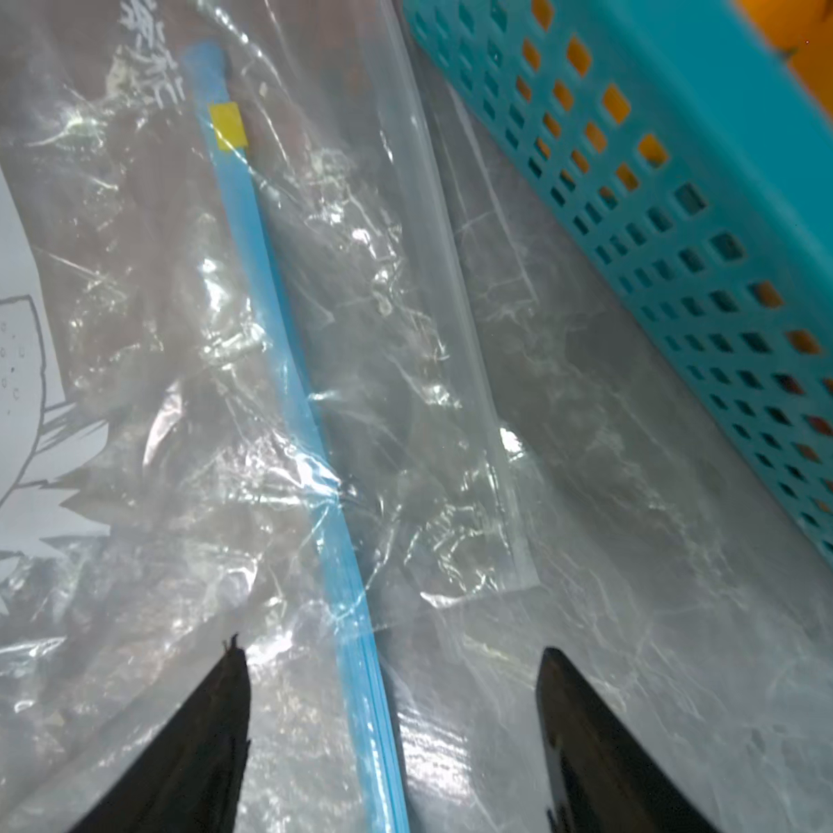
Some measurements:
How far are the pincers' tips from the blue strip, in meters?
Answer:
roughly 0.181 m
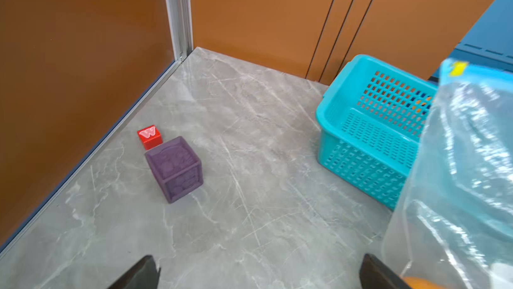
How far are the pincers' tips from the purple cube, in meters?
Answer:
roughly 0.216 m
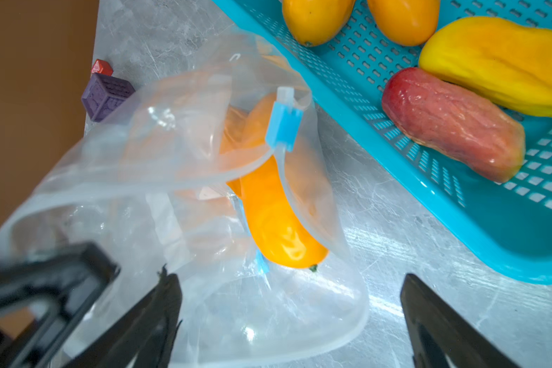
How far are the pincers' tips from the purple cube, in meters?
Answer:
roughly 0.424 m
